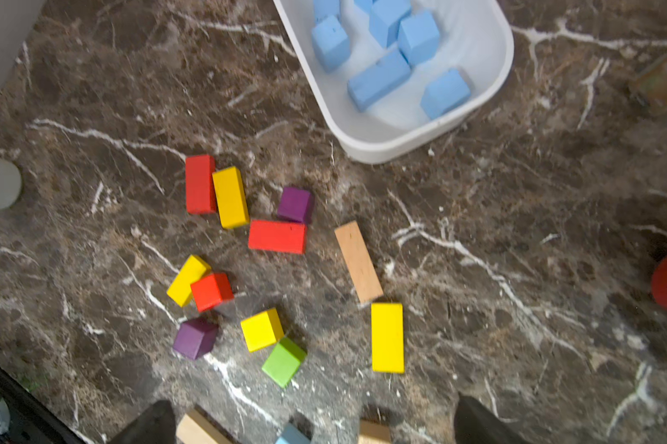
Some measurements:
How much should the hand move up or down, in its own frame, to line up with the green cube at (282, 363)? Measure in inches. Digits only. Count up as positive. -5.0
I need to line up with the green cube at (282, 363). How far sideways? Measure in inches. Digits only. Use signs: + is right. -1.2
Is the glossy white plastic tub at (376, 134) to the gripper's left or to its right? right
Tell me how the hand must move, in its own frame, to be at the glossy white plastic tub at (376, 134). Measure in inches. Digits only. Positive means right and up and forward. 2.5, 2.2, 10.4
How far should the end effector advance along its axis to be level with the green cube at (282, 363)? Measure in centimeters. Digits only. 13.9
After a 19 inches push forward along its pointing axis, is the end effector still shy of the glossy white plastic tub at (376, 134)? no
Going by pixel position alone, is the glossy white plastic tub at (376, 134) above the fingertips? yes
